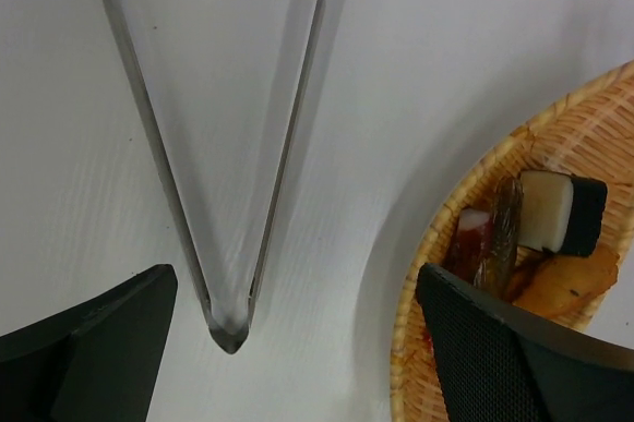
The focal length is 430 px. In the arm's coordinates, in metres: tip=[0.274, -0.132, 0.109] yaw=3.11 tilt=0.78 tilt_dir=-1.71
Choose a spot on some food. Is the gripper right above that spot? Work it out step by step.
Food: at (562, 205)
Where the gripper would land: (277, 237)
Gap right in the image ≈ 0.136 m
Gap up in the image ≈ 0.019 m
Image right, in the arm's axes = (cos(yaw), sin(yaw)) = (cos(3.11), sin(3.11)) = (-1.000, 0.032)
Image up, in the arm's axes = (-sin(yaw), cos(yaw)) = (-0.032, -1.000)
Move = gap right × image right + gap up × image up = 0.136 × (-1.000, 0.032) + 0.019 × (-0.032, -1.000) = (-0.137, -0.015) m
New position = tip + move = (0.274, -0.132) + (-0.137, -0.015) = (0.137, -0.147) m
Length of the move = √((-0.137)² + (-0.015)²) = 0.138 m
Lined up (within 0.02 m)? 0.138 ≥ 0.02, so no
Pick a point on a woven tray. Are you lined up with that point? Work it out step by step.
Woven tray: at (582, 136)
Where the gripper would land: (277, 237)
Gap right in the image ≈ 0.165 m
Gap up in the image ≈ 0.055 m
Image right, in the arm's axes = (cos(yaw), sin(yaw)) = (cos(3.11), sin(3.11)) = (-1.000, 0.032)
Image up, in the arm's axes = (-sin(yaw), cos(yaw)) = (-0.032, -1.000)
Move = gap right × image right + gap up × image up = 0.165 × (-1.000, 0.032) + 0.055 × (-0.032, -1.000) = (-0.167, -0.050) m
New position = tip + move = (0.274, -0.132) + (-0.167, -0.050) = (0.107, -0.182) m
Length of the move = √((-0.167)² + (-0.050)²) = 0.174 m
Lined up (within 0.02 m)? 0.174 ≥ 0.02, so no
